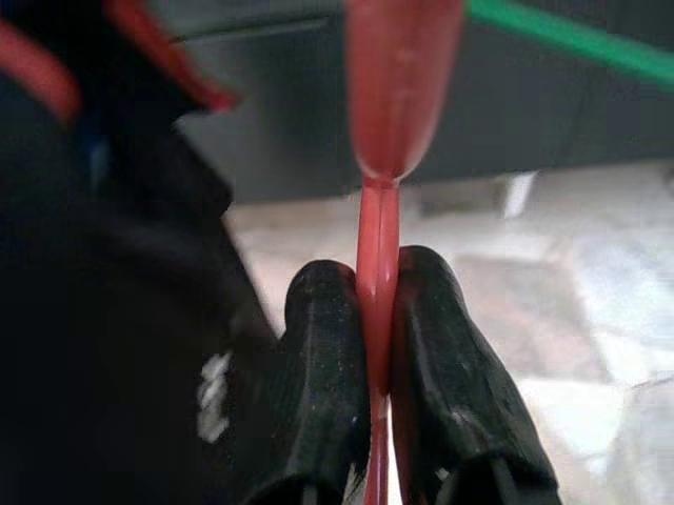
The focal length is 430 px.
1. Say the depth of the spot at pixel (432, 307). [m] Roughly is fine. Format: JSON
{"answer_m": 0.07}
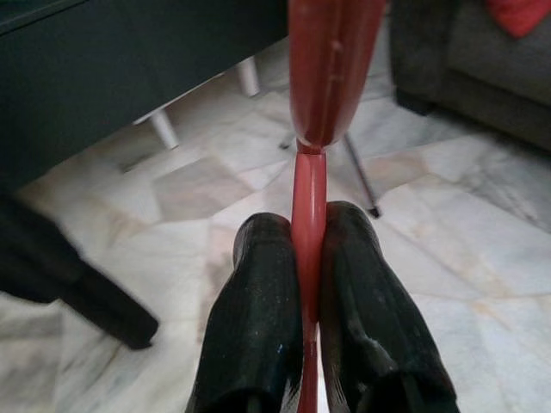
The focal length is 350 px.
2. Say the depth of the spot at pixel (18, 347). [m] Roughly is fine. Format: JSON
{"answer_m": 0.88}
